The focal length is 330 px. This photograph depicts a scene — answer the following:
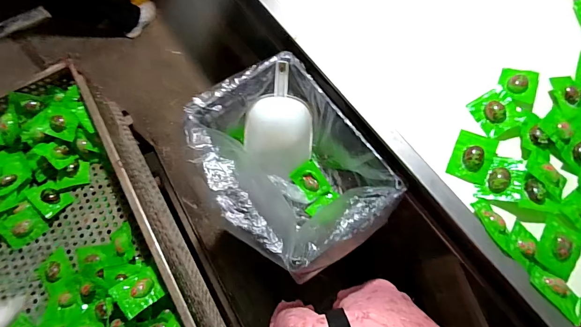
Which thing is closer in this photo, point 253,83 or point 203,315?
point 203,315

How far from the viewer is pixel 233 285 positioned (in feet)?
4.006

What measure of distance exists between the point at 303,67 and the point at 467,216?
485 millimetres

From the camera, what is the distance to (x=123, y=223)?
2.789ft

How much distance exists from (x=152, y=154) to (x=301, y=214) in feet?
2.480

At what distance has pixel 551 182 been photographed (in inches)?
26.08

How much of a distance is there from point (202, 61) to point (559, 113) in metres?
1.518

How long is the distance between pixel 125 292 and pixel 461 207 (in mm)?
708

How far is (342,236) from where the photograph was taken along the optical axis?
68.1 centimetres

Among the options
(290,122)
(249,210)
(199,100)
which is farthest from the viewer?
(290,122)

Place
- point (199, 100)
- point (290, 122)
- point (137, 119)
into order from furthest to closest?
point (137, 119) → point (290, 122) → point (199, 100)

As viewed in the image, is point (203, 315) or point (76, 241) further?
point (76, 241)

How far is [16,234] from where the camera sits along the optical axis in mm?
859

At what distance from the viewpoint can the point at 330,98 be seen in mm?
785

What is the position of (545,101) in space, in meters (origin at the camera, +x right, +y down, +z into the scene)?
(0.565, -0.138, 0.739)

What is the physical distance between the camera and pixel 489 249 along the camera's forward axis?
2.007ft

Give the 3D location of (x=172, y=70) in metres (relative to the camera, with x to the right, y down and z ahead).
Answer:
(-0.612, -0.478, 1.723)

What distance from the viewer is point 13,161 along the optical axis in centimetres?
92.1

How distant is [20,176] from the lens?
0.909 meters

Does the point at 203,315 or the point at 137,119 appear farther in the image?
the point at 137,119

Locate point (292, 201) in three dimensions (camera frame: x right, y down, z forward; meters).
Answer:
(0.006, 0.103, 0.900)

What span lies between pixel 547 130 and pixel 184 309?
2.722 feet

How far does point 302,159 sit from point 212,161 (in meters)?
0.268
